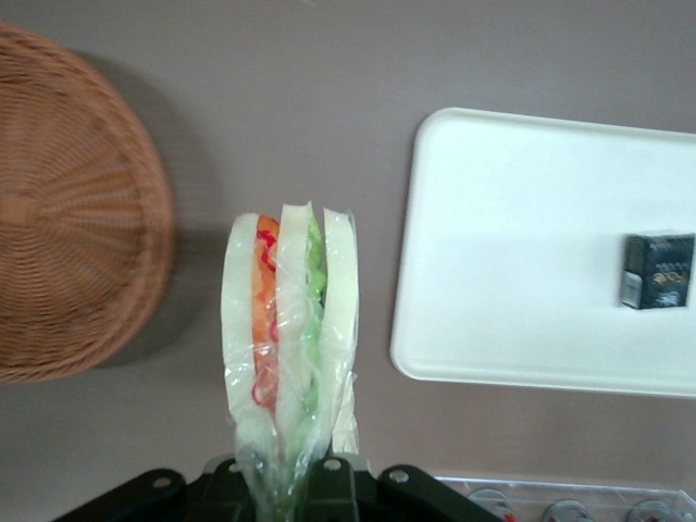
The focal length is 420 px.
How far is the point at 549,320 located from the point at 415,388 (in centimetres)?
15.6

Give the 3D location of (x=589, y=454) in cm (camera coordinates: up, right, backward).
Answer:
(-21.2, 27.1, -47.4)

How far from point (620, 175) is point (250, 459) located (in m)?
0.429

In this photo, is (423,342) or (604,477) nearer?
(423,342)

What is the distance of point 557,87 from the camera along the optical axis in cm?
38.5

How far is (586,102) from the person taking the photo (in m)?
0.389

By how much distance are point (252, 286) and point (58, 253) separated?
0.342 metres

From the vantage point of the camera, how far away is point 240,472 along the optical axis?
4.31 inches

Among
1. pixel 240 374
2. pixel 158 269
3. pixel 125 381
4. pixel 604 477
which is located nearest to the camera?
pixel 240 374

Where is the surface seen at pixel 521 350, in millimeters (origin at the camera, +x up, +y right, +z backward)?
(-89, 179, -441)

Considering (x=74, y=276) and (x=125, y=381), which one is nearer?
(x=74, y=276)

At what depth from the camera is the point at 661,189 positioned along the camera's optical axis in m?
0.408

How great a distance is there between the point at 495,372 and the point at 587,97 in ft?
0.928

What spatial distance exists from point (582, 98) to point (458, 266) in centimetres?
19.2

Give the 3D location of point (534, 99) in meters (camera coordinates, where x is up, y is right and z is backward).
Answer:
(0.154, 0.169, -0.387)

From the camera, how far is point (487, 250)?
41.5 cm

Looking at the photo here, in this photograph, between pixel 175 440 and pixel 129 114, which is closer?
pixel 129 114

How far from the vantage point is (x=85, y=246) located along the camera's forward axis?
0.385 meters

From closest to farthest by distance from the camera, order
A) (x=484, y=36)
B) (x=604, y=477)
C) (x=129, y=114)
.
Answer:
1. (x=129, y=114)
2. (x=484, y=36)
3. (x=604, y=477)

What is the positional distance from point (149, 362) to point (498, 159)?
15.72 inches

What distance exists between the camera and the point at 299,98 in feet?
1.246

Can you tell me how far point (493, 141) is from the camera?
392mm

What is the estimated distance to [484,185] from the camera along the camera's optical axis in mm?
401
